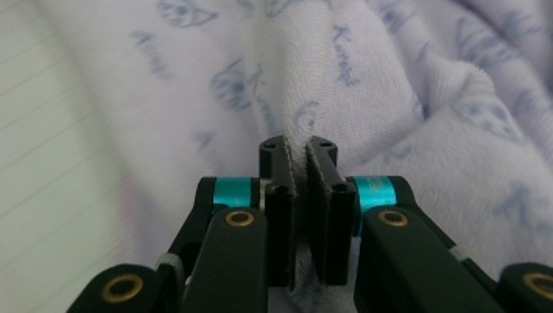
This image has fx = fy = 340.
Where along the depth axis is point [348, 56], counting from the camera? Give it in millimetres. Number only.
131
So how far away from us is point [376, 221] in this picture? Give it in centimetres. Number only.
7
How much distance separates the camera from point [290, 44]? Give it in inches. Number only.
5
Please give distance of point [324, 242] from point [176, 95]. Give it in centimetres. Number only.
9
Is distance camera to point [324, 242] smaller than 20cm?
Yes
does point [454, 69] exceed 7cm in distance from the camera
Yes
